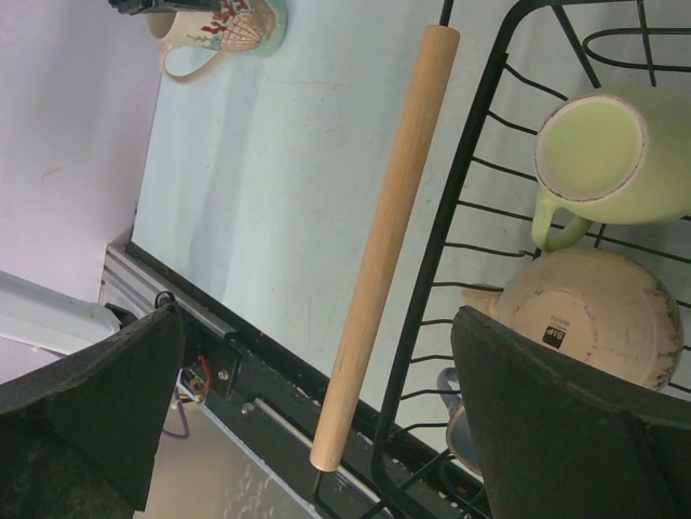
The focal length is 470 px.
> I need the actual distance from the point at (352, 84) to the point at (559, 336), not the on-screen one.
13.7 in
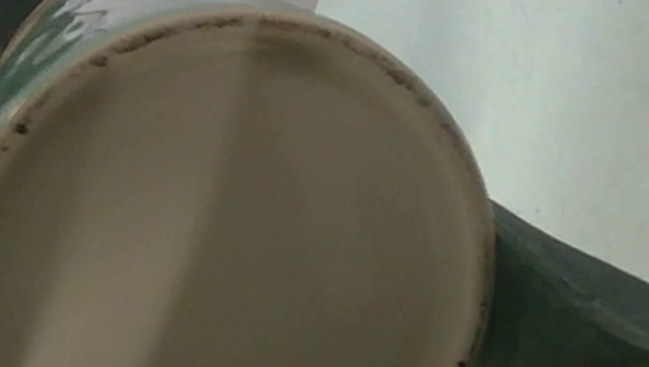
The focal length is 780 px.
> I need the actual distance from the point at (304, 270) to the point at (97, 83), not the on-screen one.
1.4 in
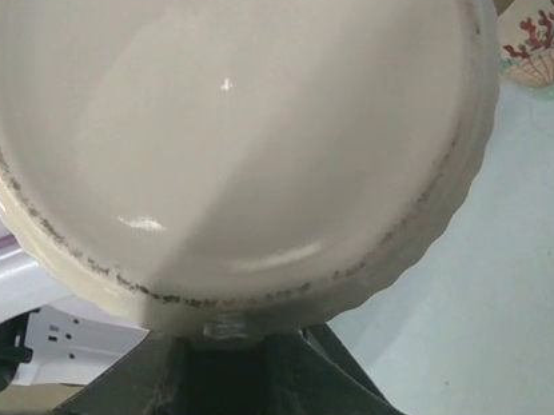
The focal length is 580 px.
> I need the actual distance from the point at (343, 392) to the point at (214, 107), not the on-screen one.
1.8 in
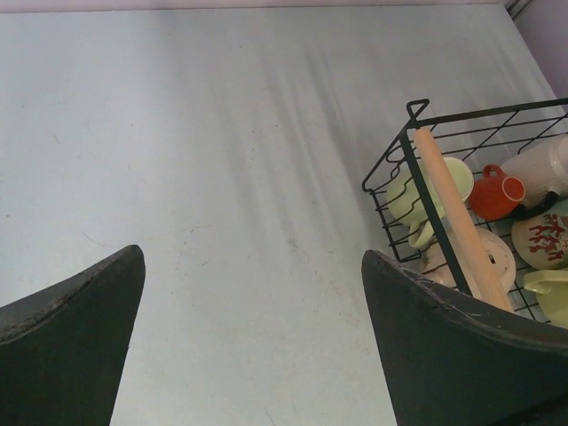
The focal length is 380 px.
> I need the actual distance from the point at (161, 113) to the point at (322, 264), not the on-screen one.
12.7 in
